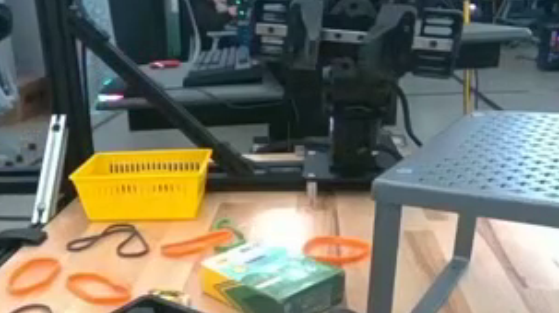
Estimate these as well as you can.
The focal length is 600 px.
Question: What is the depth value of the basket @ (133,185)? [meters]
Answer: around 0.678 meters

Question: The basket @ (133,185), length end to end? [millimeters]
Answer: around 148 millimeters

